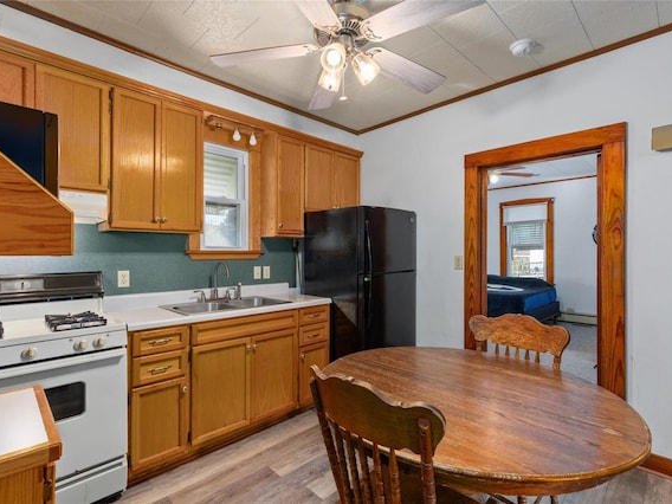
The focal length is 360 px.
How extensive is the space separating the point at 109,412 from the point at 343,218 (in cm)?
202

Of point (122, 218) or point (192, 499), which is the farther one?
point (122, 218)

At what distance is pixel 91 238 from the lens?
2.31 meters

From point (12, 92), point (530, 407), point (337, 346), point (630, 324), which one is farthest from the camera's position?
point (337, 346)

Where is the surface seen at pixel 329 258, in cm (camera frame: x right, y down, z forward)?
(-6, 6, 312)

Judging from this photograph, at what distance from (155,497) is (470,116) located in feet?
11.1

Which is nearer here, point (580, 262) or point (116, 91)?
point (116, 91)

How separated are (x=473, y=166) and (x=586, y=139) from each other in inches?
30.6

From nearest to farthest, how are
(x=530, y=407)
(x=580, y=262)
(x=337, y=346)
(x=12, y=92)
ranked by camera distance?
(x=530, y=407), (x=12, y=92), (x=337, y=346), (x=580, y=262)

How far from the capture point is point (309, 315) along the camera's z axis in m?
2.87

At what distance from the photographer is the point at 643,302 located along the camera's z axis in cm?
216

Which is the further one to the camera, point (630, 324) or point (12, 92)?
point (630, 324)

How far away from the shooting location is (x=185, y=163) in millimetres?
2545

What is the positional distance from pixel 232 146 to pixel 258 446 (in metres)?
2.32

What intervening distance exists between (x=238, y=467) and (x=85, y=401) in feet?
3.12

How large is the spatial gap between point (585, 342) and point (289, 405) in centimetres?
426

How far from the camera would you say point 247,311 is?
2.45 m

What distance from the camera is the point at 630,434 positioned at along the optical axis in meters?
1.03

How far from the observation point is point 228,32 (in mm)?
2142

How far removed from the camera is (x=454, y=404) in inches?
49.4

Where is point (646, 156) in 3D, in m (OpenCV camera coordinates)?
(1.87, -0.57, 2.15)

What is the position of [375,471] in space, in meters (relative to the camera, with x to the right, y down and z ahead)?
(0.11, 0.59, 0.95)

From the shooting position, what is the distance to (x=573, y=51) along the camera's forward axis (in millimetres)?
2330
